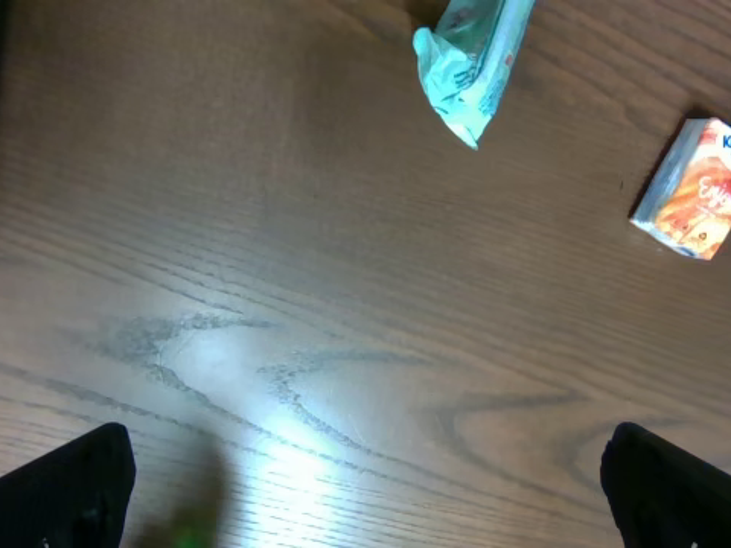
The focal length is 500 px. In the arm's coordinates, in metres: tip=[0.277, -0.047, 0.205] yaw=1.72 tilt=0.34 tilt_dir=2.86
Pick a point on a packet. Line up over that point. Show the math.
Packet: pixel (689, 210)
Going straight down, the gripper lands at: (314, 278)
Error right in the picture: about 0.230 m
Error up in the picture: about 0.044 m
Picture right, in the arm's axes = (cos(yaw), sin(yaw)) = (cos(1.72), sin(1.72)) = (-0.149, 0.989)
Picture up, in the arm's axes = (-sin(yaw), cos(yaw)) = (-0.989, -0.149)
Move = error right * picture right + error up * picture up = 0.230 * (-0.149, 0.989) + 0.044 * (-0.989, -0.149) = (-0.078, 0.221) m
Goal = tip + move = (0.277, -0.047) + (-0.078, 0.221) = (0.199, 0.174) m
Length of the move = sqrt((-0.078)^2 + 0.221^2) = 0.234 m
Lined up before the move (within 0.02 m)? 0.234 >= 0.02, so no
